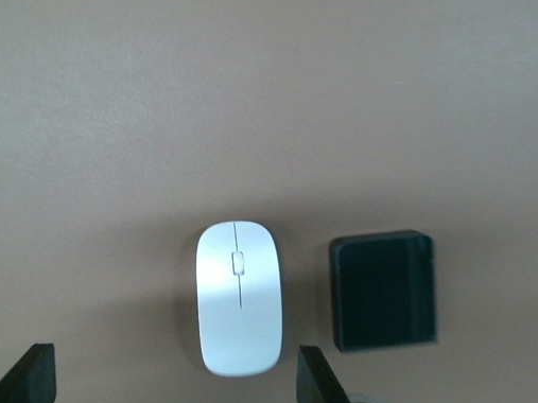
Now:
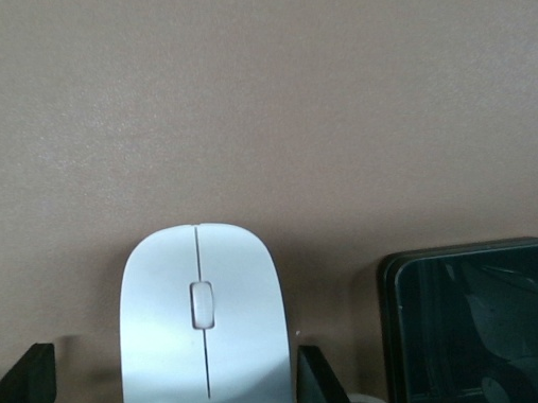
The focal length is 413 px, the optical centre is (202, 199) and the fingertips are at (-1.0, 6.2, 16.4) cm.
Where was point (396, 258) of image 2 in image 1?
[339, 240]
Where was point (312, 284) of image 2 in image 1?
[294, 253]
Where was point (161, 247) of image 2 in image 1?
[216, 234]
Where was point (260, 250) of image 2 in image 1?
[268, 237]
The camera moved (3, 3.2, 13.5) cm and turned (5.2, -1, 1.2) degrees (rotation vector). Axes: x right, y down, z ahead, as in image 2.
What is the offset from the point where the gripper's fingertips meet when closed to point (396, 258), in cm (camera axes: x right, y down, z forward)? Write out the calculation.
In image 1: (339, 240)
Lens distortion: small
Corrected for the turn = (339, 240) rotated by (-5.2, 1, -1.2) degrees = (350, 276)
Parallax in x = 350 - 396 = -46 px
Pixels from centre = 350 - 202 = 148 px
Depth = (focal length * move right - pixels from centre * move ahead) / parallax = (413 * 3 - 148 * 13.5) / (-46) = (1239 - 1998) / (-46) = -759 / (-46) = 16.5 cm
Right of the camera = (x - centre x) * depth / focal length = (396 - 202) * 16.5 / 413 = 7.8 cm
Down from the camera = (y - centre y) * depth / focal length = (258 - 199) * 16.5 / 413 = 2.4 cm
From the fingertips = (right, down, depth) - fingertips = (7.8, 2.4, 16.5) - (-1.0, 6.2, 16.4) = (8.8, -3.8, 0.1) cm
Would the fingertips close on that exact spot? no
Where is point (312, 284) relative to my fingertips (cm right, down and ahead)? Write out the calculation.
In image 1: (294, 253)
Lens distortion: small
Corrected for the turn = (294, 253) rotated by (-5.2, 1, -1.2) degrees = (305, 290)
Parallax in x = 305 - 312 = -7 px, too small to triangulate
Depth by eye ≈ 16.2 cm
Right of the camera = (x - centre x) * depth / focal length = (312 - 202) * 16.2 / 413 = 4.3 cm
Down from the camera = (y - centre y) * depth / focal length = (284 - 199) * 16.2 / 413 = 3.3 cm
From the fingertips = (right, down, depth) - fingertips = (4.3, 3.3, 16.2) - (-1.0, 6.2, 16.4) = (5.3, -2.9, -0.2) cm
Would the fingertips close on that exact spot? no
